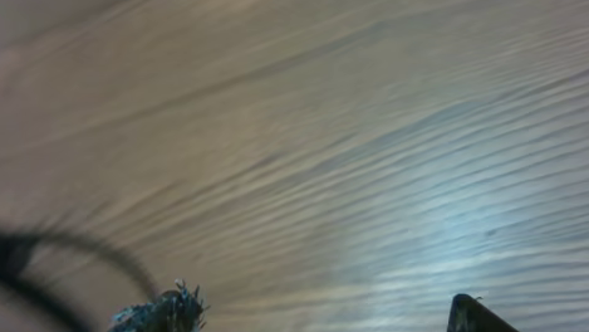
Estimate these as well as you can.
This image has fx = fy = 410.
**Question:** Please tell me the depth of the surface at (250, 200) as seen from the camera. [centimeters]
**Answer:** 36cm.

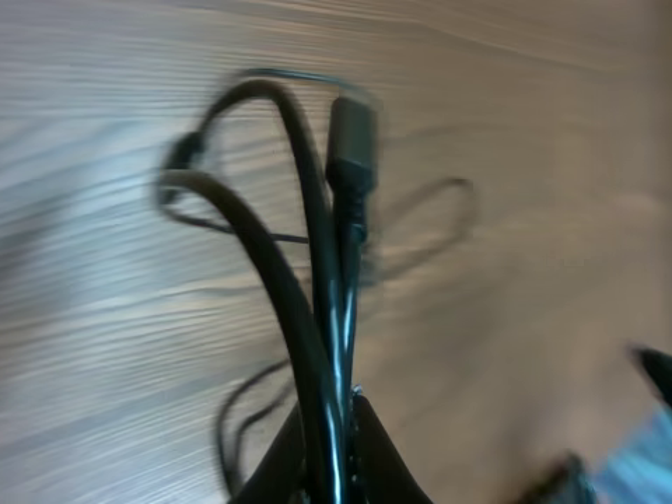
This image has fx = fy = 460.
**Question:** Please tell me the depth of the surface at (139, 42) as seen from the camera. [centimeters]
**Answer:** 31cm.

